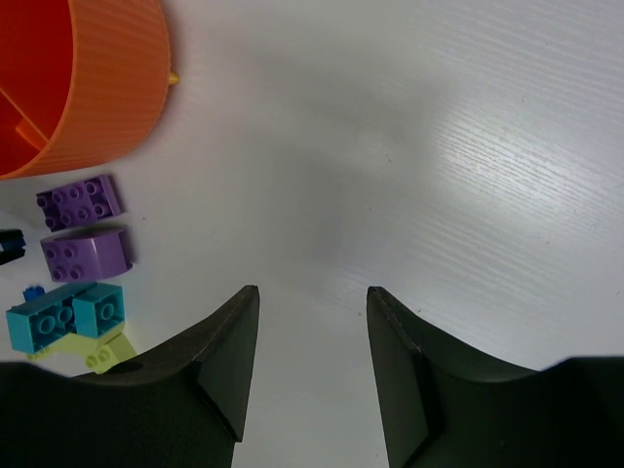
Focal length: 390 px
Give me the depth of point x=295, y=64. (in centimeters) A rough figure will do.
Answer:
24 centimeters
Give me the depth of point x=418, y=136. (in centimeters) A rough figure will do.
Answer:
23 centimeters
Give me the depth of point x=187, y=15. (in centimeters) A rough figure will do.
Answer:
24 centimeters
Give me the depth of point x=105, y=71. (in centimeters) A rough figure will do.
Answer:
18 centimeters
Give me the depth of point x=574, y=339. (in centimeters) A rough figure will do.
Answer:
24 centimeters
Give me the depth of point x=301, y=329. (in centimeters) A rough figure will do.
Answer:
29 centimeters
